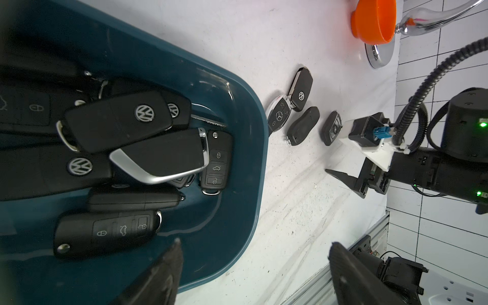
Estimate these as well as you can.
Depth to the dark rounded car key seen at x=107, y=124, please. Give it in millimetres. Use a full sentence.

From the lens, the dark rounded car key seen at x=107, y=124 is about 117 mm away.

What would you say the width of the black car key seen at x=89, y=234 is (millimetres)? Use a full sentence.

For the black car key seen at x=89, y=234, the width is 32 mm.

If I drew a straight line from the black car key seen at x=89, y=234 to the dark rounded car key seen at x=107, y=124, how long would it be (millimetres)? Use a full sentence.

The segment joining the black car key seen at x=89, y=234 and the dark rounded car key seen at x=107, y=124 has a length of 85 mm.

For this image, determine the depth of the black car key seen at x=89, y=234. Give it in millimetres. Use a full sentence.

The black car key seen at x=89, y=234 appears at a camera distance of 134 mm.

